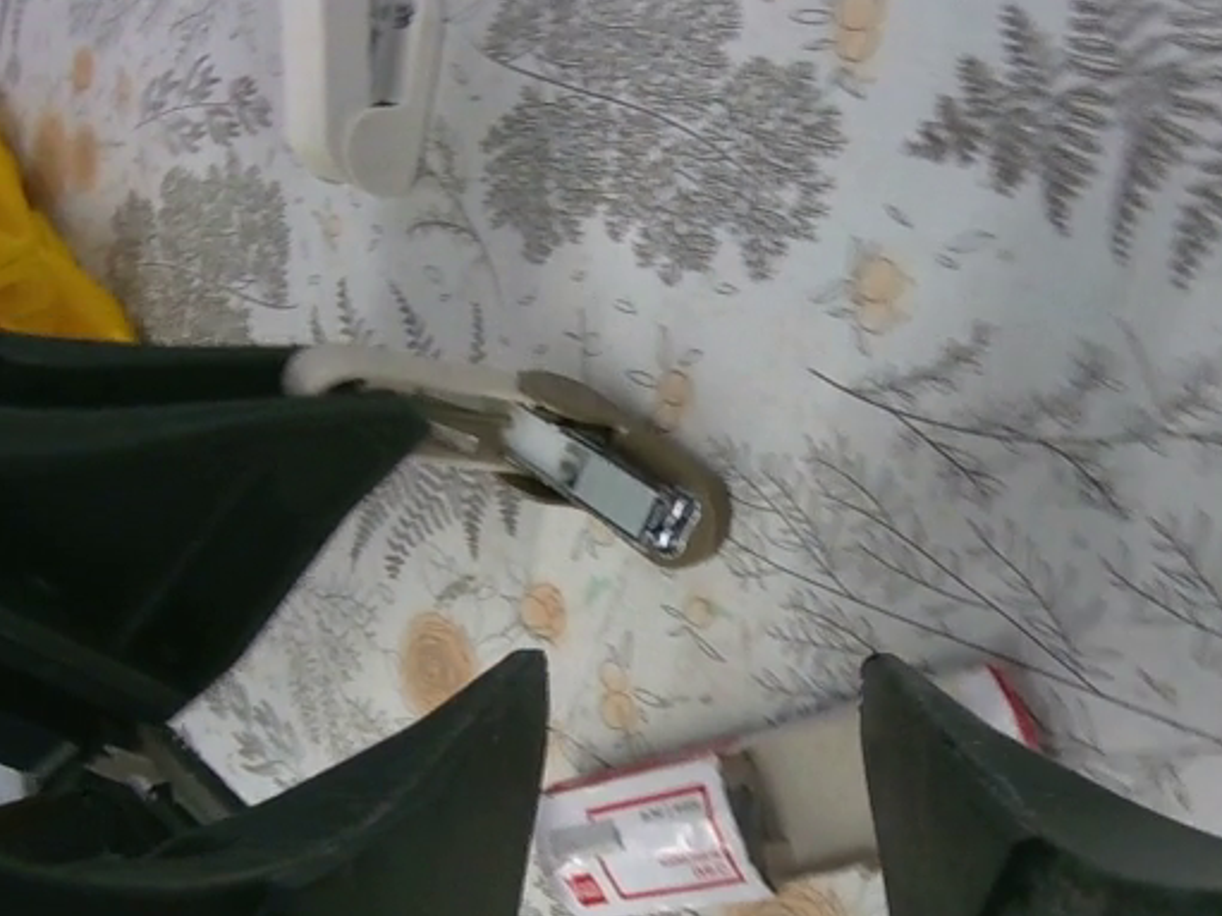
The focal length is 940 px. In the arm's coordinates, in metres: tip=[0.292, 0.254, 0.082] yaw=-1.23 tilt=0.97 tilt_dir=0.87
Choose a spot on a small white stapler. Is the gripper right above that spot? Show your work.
Small white stapler: pixel (359, 32)
Going straight down, the gripper lands at: (910, 619)
Gap right in the picture ≈ -0.156 m
Gap up in the picture ≈ 0.160 m
Picture right, in the arm's axes = (cos(yaw), sin(yaw)) = (cos(-1.23), sin(-1.23)) = (0.334, -0.942)
Picture up, in the arm's axes = (-sin(yaw), cos(yaw)) = (0.942, 0.334)
Move = gap right × picture right + gap up × picture up = -0.156 × (0.334, -0.942) + 0.160 × (0.942, 0.334) = (0.099, 0.200) m
New position = tip + move = (0.292, 0.254) + (0.099, 0.200) = (0.391, 0.454) m
Length of the move = √(0.099² + 0.200²) = 0.223 m
Lined up (within 0.02 m)? 0.223 ≥ 0.02, so no
